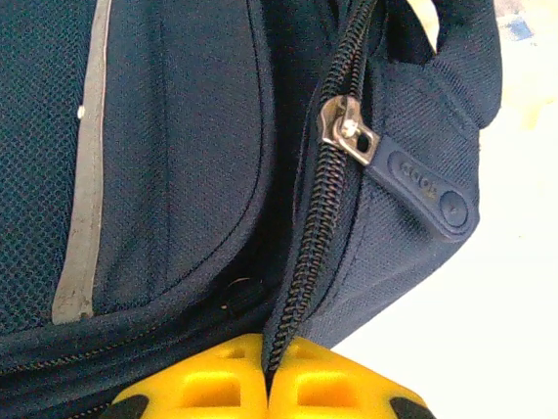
If detections are sorted by top-left-origin y in descending order, which comes first, the silver zipper slider at (344, 129) or the grey strip at (74, 290)?
Options: the silver zipper slider | the grey strip
the grey strip

To correct an aim that landed on the grey strip at (74, 290) when the silver zipper slider at (344, 129) was the target, which way in the image should it move, left or right?
Options: right | left
right

With x counting up from the image's left edge, would assigning the grey strip at (74, 290)'s x to the silver zipper slider at (344, 129) by mistake give an x that is too large or too small?
Options: too small | too large
too small

If detections are sorted by top-left-origin y in descending order, which comes first, the silver zipper slider at (344, 129) or the grey strip at (74, 290)?
Options: the silver zipper slider | the grey strip
the grey strip

